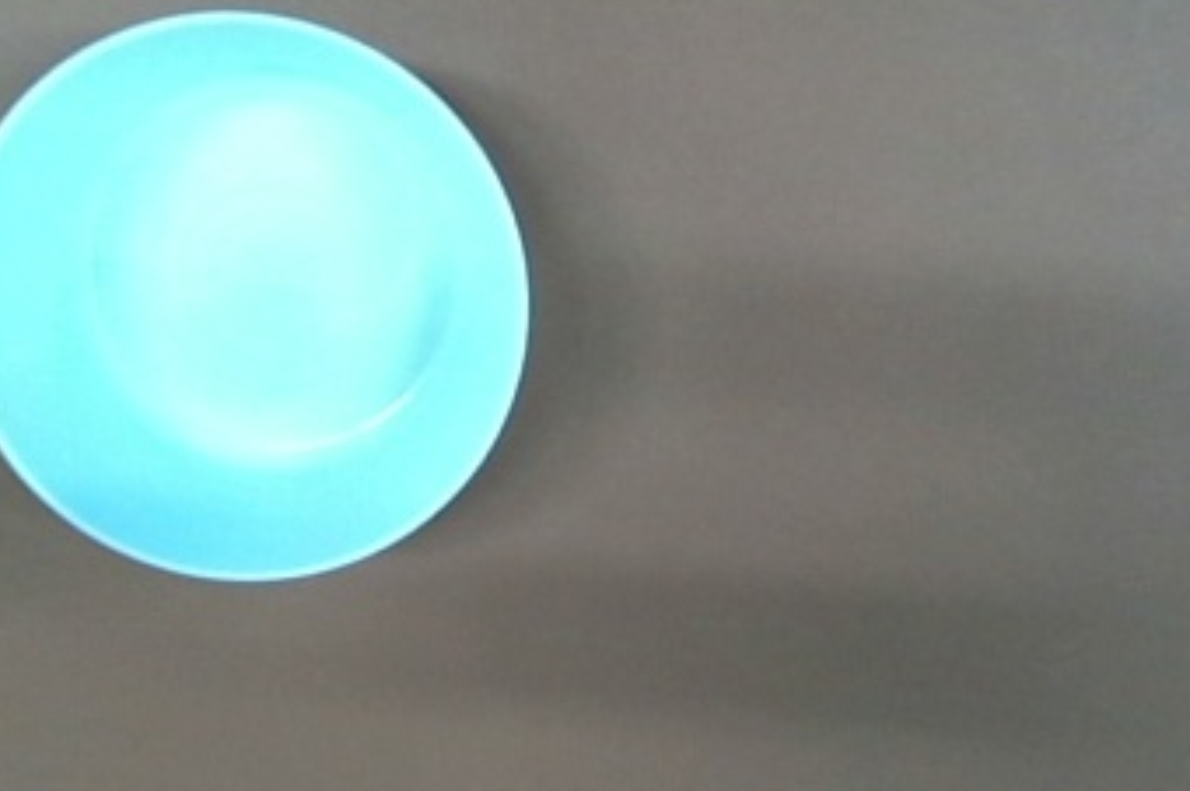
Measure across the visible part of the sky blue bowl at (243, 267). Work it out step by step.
True size ≈ 12.0 cm
Edge pixels: (238, 15), (238, 579)
Size in the image = 579 - 15 = 564 px
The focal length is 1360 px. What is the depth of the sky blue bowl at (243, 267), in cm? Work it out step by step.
Depth = focal length * true size / size in the image = 1360 * 12.0 / 564 = 28.9 cm
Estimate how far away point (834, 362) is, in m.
0.332
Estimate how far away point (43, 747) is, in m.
0.342
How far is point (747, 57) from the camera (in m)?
0.318
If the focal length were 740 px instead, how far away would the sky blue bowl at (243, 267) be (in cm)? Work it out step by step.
Depth = focal length * true size / size in the image = 740 * 12.0 / 564 = 15.7 cm
